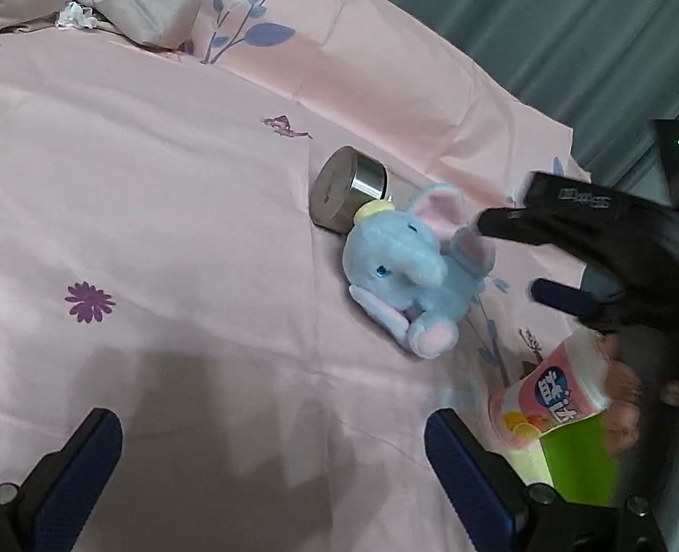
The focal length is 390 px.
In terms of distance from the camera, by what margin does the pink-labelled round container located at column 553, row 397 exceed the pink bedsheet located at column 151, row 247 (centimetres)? Approx. 4.7 cm
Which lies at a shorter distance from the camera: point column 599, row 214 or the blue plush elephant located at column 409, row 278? Point column 599, row 214
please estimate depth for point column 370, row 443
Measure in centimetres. Approx. 19.6 cm
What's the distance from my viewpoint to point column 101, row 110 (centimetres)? Approx. 23.4 cm
